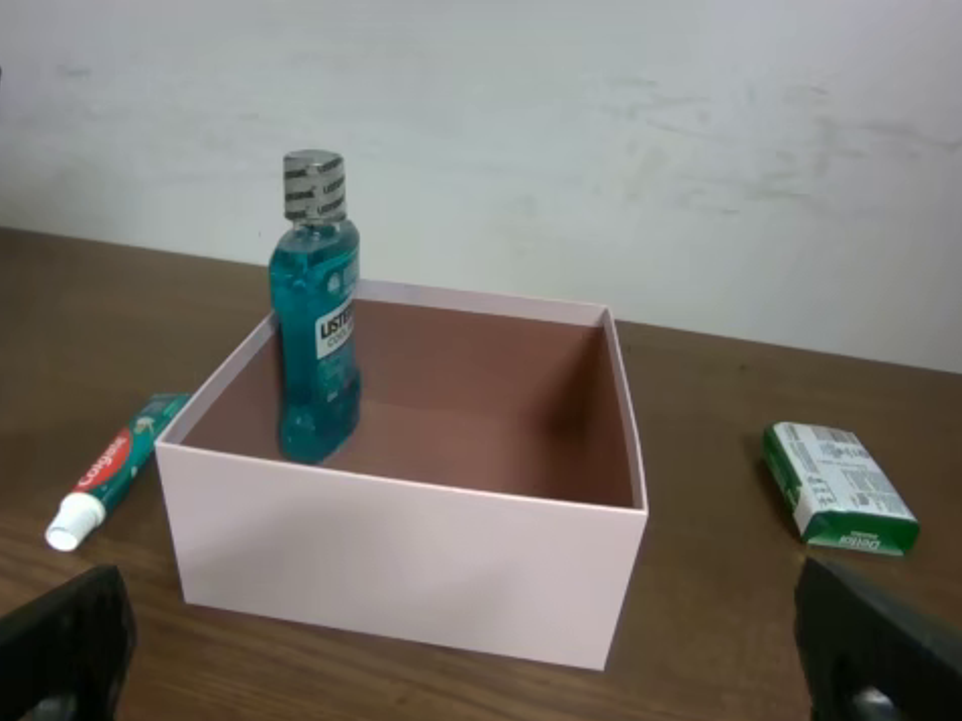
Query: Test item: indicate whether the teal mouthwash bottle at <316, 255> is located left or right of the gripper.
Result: Left.
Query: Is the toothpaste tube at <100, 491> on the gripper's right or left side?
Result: Left.
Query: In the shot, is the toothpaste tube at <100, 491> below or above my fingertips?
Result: Above.
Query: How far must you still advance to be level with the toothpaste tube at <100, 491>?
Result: About 20.6 cm.
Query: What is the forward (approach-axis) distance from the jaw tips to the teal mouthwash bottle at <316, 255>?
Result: About 25.3 cm.
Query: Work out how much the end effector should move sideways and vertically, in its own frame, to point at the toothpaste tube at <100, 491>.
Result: Left 18.1 cm, down 13.1 cm.
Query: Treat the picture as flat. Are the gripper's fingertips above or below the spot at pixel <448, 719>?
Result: Above.
